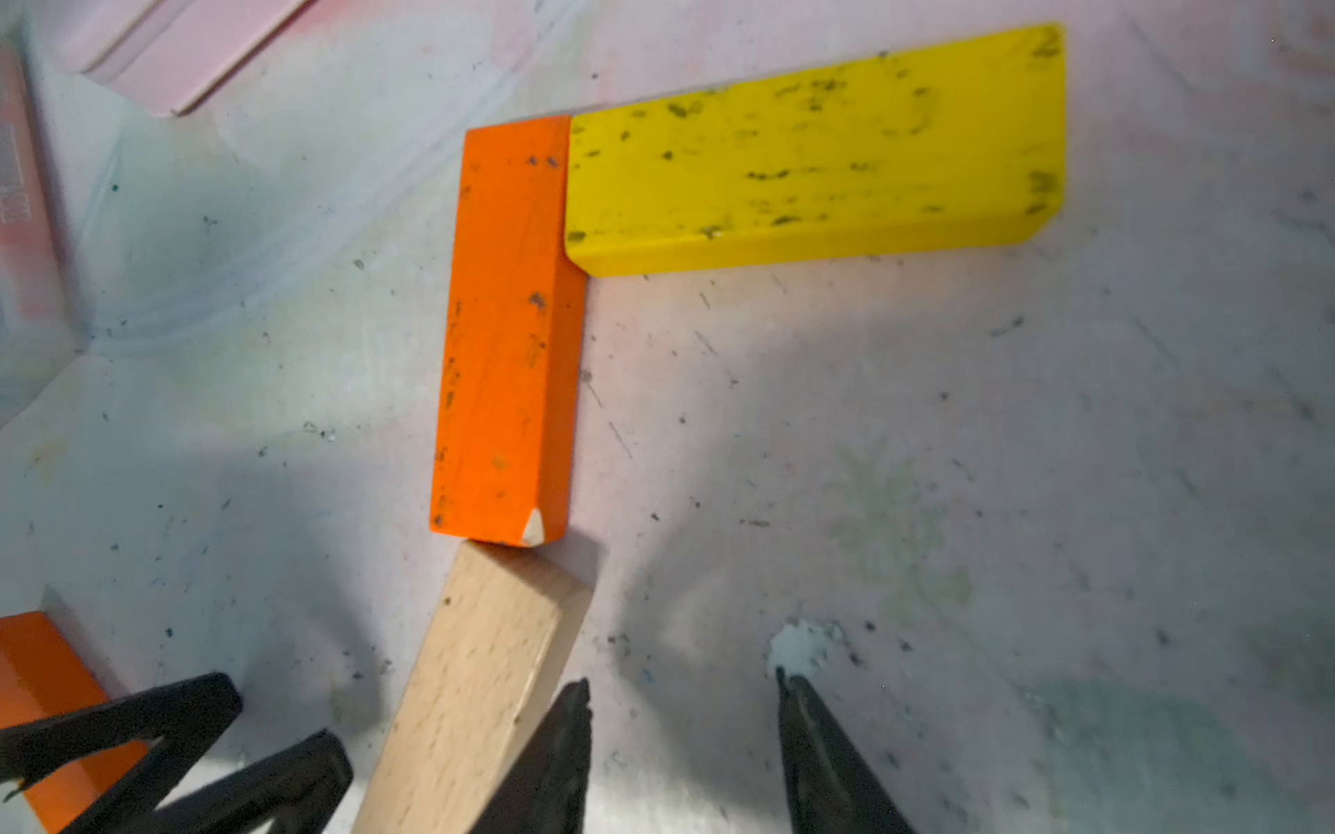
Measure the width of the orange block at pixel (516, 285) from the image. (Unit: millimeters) About 31 millimeters
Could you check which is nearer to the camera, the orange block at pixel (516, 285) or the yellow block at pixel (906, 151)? The yellow block
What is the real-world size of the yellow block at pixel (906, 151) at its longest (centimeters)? About 8.8 centimeters
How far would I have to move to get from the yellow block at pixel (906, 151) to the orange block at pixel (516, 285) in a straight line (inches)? About 3.1 inches
